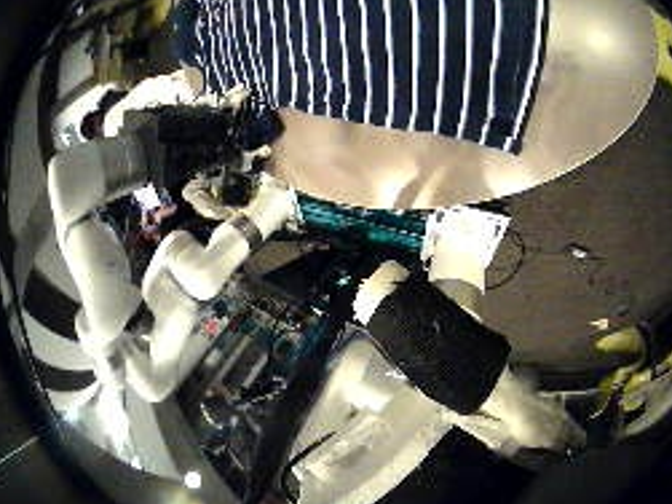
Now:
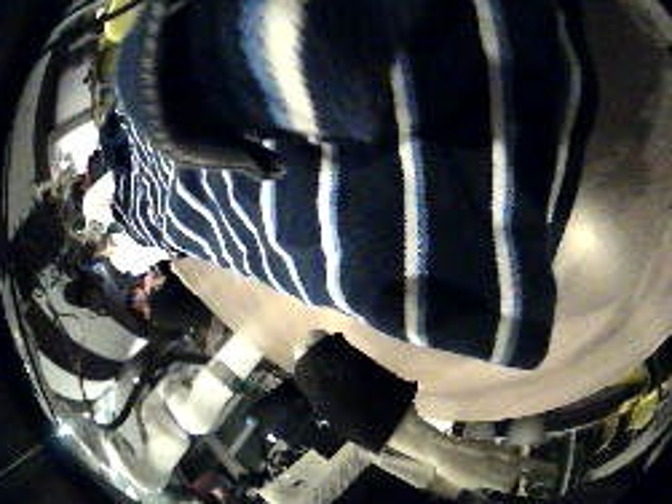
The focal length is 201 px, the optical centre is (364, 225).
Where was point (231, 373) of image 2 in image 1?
[253, 225]
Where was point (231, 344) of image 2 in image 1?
[256, 201]
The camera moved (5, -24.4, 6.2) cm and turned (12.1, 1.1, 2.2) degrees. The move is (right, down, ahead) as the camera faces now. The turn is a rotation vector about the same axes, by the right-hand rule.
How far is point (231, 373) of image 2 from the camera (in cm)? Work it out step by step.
In image 1: (253, 225)
Lens distortion: too large to triangulate
Estimated depth ≈ 34.1 cm
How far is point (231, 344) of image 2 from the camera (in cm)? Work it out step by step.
In image 1: (256, 201)
Lens distortion: too large to triangulate
Estimated depth ≈ 39.1 cm
